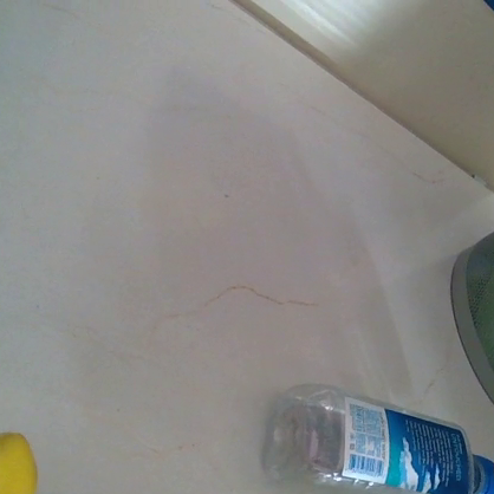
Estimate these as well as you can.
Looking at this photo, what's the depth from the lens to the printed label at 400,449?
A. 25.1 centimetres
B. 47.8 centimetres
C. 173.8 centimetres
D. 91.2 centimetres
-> A.
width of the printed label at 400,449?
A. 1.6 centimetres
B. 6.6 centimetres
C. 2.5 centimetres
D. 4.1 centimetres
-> D.
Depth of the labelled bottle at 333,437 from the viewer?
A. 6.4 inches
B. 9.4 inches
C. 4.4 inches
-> B.
